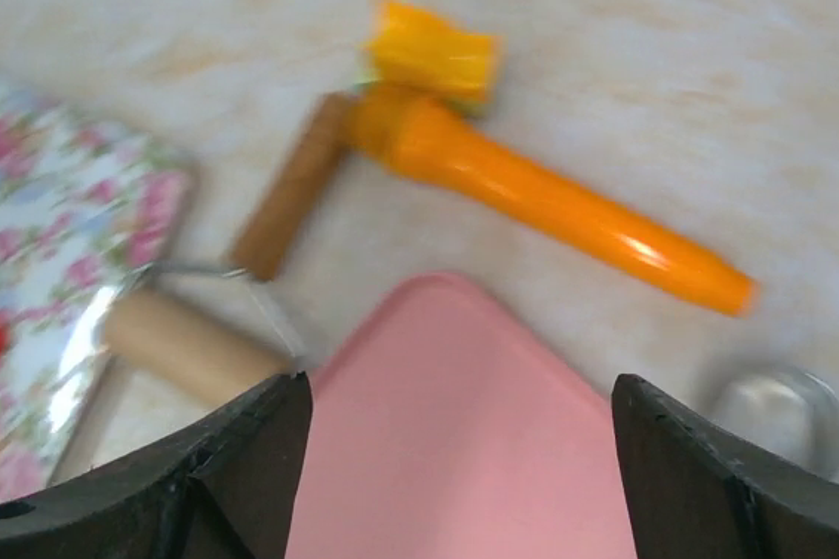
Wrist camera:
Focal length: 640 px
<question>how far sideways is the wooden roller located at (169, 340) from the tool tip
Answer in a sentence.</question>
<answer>The TCP must translate sideways to align with the wooden roller located at (169, 340), by 15.5 cm to the left.</answer>
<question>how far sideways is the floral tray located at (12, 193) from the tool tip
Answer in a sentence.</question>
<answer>The TCP must translate sideways to align with the floral tray located at (12, 193), by 27.7 cm to the left.</answer>
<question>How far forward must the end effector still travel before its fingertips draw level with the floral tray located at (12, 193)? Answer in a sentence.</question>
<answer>Projected onto the approach axis, the distance from the fingertips to the floral tray located at (12, 193) comes to 22.0 cm.</answer>
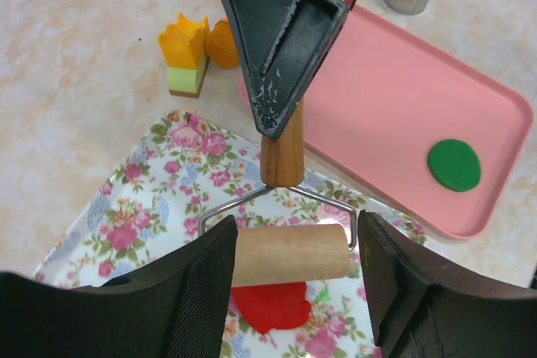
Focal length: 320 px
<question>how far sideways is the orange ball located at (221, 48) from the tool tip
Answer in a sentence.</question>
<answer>The TCP must translate sideways to align with the orange ball located at (221, 48), by 9.0 cm to the left.</answer>
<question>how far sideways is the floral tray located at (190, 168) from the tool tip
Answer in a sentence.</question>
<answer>The TCP must translate sideways to align with the floral tray located at (190, 168), by 11.4 cm to the left.</answer>
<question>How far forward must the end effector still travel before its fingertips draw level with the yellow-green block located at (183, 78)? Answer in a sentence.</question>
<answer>Projected onto the approach axis, the distance from the fingertips to the yellow-green block located at (183, 78) comes to 22.7 cm.</answer>
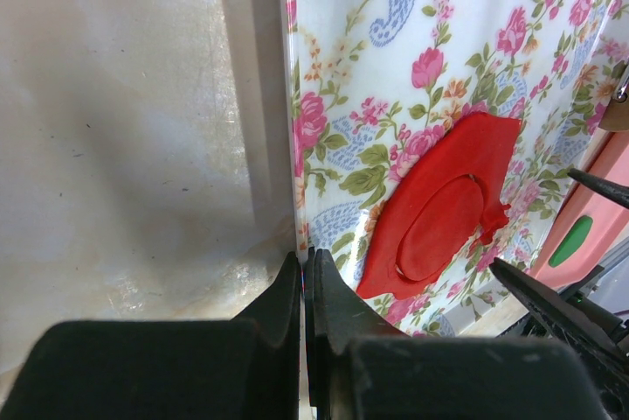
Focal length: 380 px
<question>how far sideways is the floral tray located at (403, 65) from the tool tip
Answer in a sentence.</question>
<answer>The TCP must translate sideways to align with the floral tray located at (403, 65), by 3.1 cm to the right.</answer>
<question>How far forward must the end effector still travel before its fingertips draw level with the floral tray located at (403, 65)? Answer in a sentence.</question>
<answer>Projected onto the approach axis, the distance from the fingertips to the floral tray located at (403, 65) comes to 3.8 cm.</answer>
